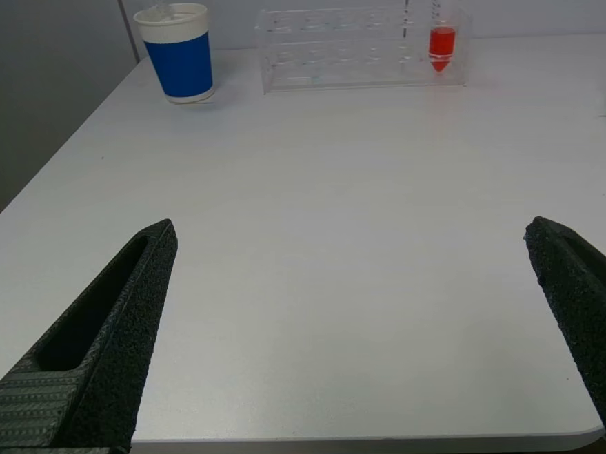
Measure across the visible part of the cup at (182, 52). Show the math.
Actual size ~ 6.6 cm
Edges: (149, 55), (209, 50)
Size in pixels = sqrt((209 - 149)**2 + (55 - 50)**2) = 60 px
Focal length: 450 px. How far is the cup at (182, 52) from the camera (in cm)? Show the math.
Distance from the camera = focal length * actual size / size in pixels = 450 * 6.6 / 60 = 49.5 cm
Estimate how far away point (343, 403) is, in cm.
22.6
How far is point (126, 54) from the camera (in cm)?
72.9
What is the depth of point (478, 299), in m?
0.273
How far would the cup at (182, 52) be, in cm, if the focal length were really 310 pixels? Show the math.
Distance from the camera = focal length * actual size / size in pixels = 310 * 6.6 / 60 = 34.1 cm
